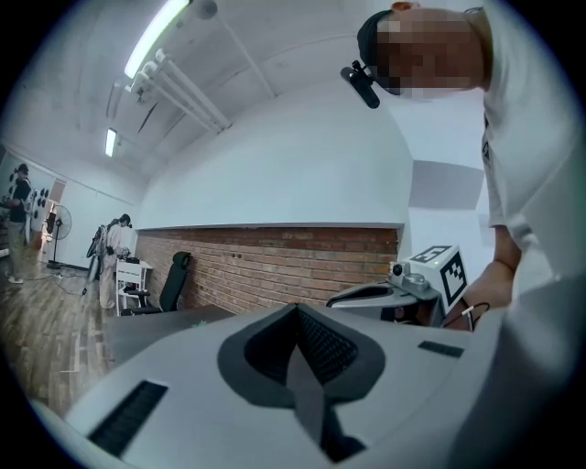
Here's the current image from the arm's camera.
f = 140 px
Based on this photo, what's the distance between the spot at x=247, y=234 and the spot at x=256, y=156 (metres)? ~0.661 metres
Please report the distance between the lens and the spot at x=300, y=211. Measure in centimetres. ~77.4 centimetres
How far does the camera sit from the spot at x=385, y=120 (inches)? ~28.2 inches
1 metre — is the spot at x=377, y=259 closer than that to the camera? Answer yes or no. yes
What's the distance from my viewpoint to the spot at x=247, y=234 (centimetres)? ~105.0 centimetres
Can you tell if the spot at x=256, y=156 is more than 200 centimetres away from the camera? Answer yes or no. no
